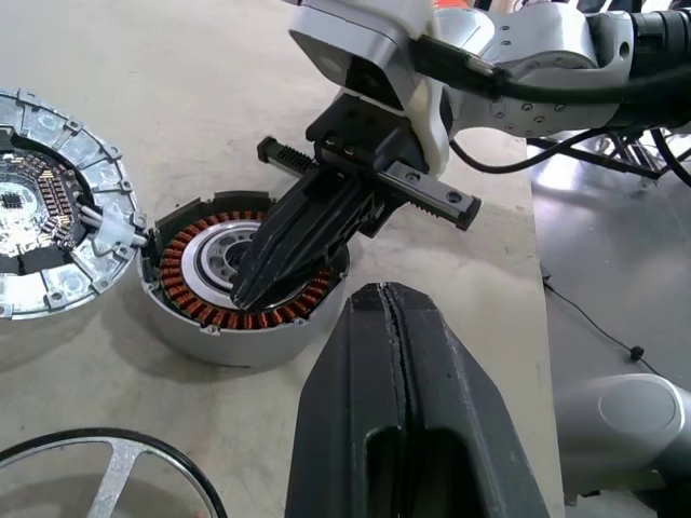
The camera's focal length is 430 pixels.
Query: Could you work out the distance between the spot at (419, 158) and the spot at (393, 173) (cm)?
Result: 2.4 cm.
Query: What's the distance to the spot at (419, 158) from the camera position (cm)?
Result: 19.1 cm.
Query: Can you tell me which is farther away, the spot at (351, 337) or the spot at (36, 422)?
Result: The spot at (36, 422).
